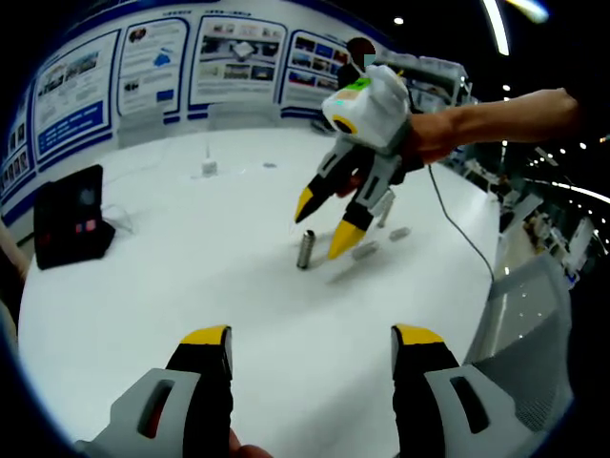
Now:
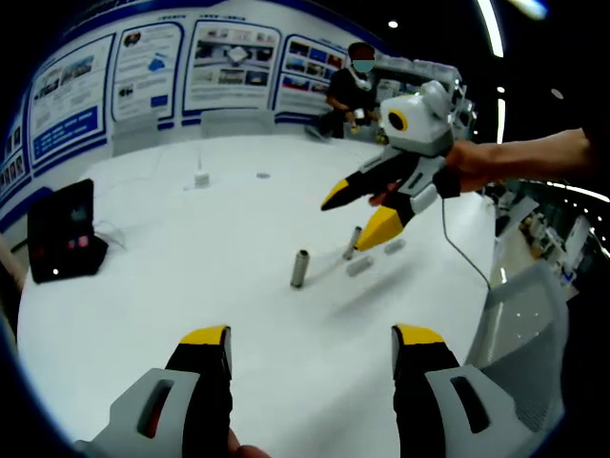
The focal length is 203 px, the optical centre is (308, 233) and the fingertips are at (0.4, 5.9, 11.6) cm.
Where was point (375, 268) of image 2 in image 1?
[380, 253]
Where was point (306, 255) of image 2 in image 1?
[312, 235]
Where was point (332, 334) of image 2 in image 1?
[337, 316]
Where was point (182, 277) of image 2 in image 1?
[188, 261]
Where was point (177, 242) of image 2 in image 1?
[184, 227]
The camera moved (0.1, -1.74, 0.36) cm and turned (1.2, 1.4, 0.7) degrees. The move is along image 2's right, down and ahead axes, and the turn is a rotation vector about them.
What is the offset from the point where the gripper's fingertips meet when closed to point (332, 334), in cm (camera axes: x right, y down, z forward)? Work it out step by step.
Same point in image 1: (337, 316)
Lens distortion: too large to triangulate
Depth ≈ 20.9 cm
Right of the camera ≈ 2.7 cm
Down from the camera ≈ 11.4 cm
Offset = (right, down, depth) - fingertips = (2.7, 11.4, 20.9) - (0.4, 5.9, 11.6) = (2.3, 5.5, 9.3) cm
Would the fingertips close on that exact spot? no
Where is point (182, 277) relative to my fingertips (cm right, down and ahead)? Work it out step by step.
Same point in image 1: (188, 261)
Lens distortion: too large to triangulate
Depth ≈ 22.7 cm
Right of the camera ≈ -16.7 cm
Down from the camera ≈ 5.8 cm
Offset = (right, down, depth) - fingertips = (-16.7, 5.8, 22.7) - (0.4, 5.9, 11.6) = (-17.1, -0.1, 11.1) cm
Would the fingertips close on that exact spot? no
